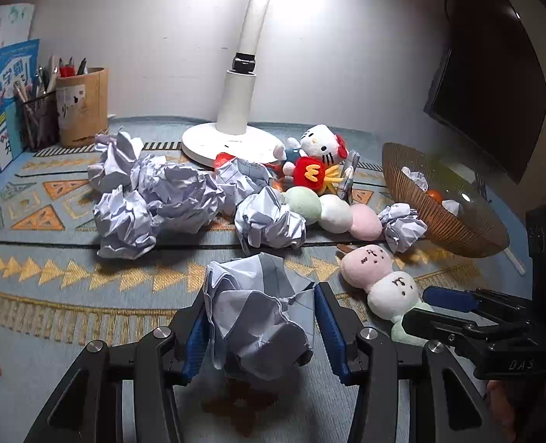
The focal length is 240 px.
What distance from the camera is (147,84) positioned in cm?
32.3

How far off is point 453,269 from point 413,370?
11.11 inches

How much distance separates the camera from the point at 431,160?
1.299ft

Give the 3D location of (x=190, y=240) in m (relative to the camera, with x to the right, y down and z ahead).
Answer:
(-0.071, 0.016, 0.196)

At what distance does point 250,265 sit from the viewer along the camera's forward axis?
0.099m

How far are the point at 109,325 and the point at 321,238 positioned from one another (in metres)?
0.206

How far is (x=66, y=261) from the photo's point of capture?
0.458 ft

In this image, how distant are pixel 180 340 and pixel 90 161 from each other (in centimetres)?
31.2

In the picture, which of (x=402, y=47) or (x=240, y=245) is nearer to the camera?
(x=240, y=245)

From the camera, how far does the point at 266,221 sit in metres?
0.179

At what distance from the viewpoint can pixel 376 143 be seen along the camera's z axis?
1.653 ft

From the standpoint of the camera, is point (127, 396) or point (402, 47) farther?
point (402, 47)

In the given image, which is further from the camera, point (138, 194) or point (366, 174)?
point (366, 174)

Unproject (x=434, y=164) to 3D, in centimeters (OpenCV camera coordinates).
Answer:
(33.3, -11.8, 39.4)

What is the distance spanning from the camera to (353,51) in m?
0.365

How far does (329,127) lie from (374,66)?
17.8 cm

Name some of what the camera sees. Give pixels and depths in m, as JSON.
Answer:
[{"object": "cat plush", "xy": [321, 146], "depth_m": 0.263}, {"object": "crumpled paper ball", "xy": [259, 308], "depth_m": 0.082}]

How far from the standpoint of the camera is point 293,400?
116 mm
